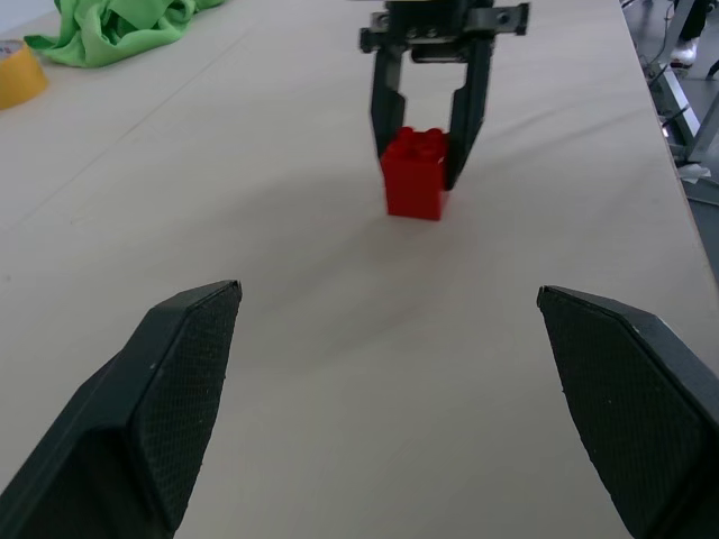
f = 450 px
Input: Estimate the distance from the camera to the spot at (x=194, y=303). [cm]
Output: around 7.9 centimetres
Input: Which is closer to the camera if you compare the spot at (x=692, y=284) and the spot at (x=160, y=502)?
Output: the spot at (x=160, y=502)
Input: Verify: the spot at (x=51, y=219) has smaller depth from the camera than the spot at (x=145, y=412). Answer yes or no.
Output: no
Input: The spot at (x=160, y=502) to the spot at (x=692, y=284), how far in cm?
Output: around 22.2 centimetres
Input: At what distance from the camera does the spot at (x=569, y=372) appear in cm?
Output: around 8.9 centimetres
Input: So how far away from us is the spot at (x=161, y=57) in this picture in cm?
Output: around 52.9 centimetres
Input: distance the spot at (x=51, y=219) and the spot at (x=569, y=372)
[cm]
Output: around 35.0 centimetres
Input: Say how far the spot at (x=194, y=303) is from the spot at (x=161, y=57). [cm]
Output: around 56.2 centimetres
